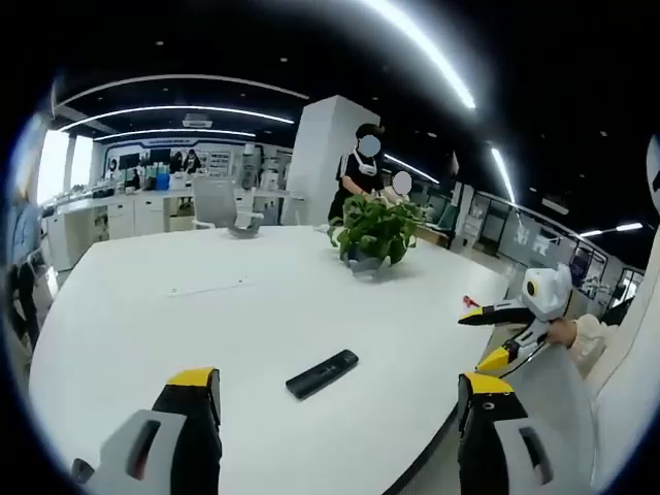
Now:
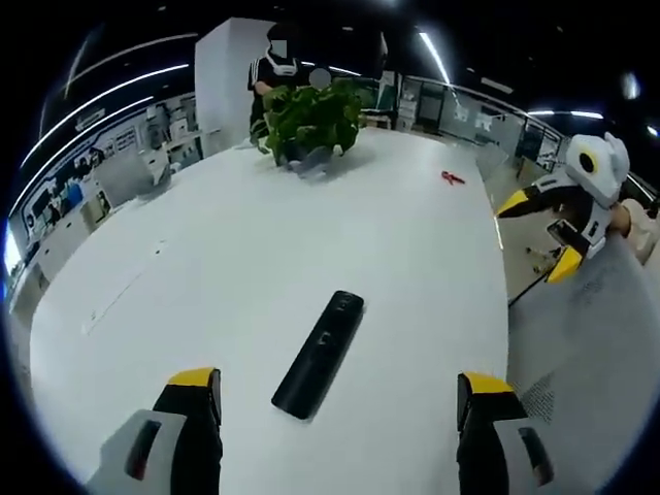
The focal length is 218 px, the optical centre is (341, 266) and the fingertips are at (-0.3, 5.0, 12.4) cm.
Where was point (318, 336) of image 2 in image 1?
[326, 365]
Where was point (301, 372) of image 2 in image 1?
[309, 377]
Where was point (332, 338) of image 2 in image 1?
[332, 369]
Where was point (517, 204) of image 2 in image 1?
[472, 316]
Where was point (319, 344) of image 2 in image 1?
[325, 369]
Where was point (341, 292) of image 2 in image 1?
[348, 351]
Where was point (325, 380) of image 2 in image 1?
[316, 387]
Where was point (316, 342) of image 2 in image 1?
[323, 367]
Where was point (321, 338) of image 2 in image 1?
[327, 367]
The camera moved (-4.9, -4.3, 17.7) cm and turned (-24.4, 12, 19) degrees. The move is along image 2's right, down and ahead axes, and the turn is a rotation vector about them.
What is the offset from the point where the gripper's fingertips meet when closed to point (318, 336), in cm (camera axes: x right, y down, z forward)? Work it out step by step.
Match in image 1: (326, 365)
Lens distortion: too large to triangulate
Depth by eye ~ 21.1 cm
Right of the camera ~ -2.3 cm
Down from the camera ~ 7.0 cm
From the fingertips = (right, down, depth) - fingertips = (-2.3, 7.0, 21.1) - (-0.3, 5.0, 12.4) = (-2.0, 2.0, 8.7) cm
Between the fingers? no
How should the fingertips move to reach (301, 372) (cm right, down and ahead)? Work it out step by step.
Match in image 1: (309, 377)
Lens distortion: too large to triangulate
Depth by eye ~ 18.2 cm
Right of the camera ~ -3.7 cm
Down from the camera ~ 9.8 cm
From the fingertips = (right, down, depth) - fingertips = (-3.7, 9.8, 18.2) - (-0.3, 5.0, 12.4) = (-3.4, 4.8, 5.8) cm
Between the fingers? no
